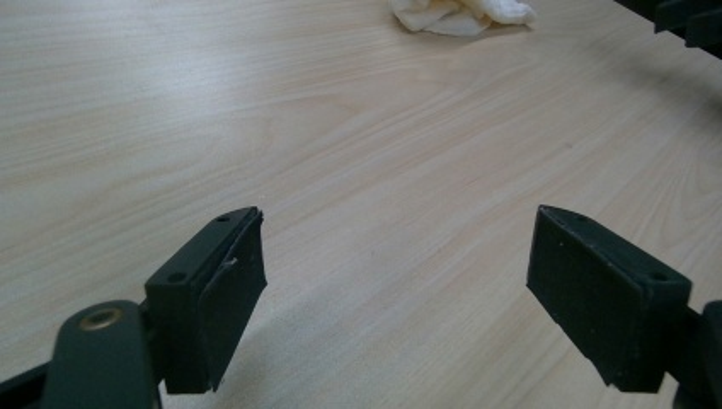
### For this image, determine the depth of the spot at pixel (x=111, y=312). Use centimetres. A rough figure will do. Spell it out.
Six centimetres.

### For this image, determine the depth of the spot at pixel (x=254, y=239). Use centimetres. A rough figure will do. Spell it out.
Nine centimetres.

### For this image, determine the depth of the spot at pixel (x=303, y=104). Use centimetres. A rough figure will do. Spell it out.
Twenty-one centimetres.

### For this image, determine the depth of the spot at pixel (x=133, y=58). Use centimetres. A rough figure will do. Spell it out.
Twenty centimetres.

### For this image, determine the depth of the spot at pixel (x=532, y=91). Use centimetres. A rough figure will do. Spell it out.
Twenty-nine centimetres.

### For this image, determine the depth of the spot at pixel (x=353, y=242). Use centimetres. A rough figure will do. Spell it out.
Seventeen centimetres.

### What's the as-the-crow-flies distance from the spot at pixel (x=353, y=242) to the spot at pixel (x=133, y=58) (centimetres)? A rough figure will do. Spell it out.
Sixteen centimetres.

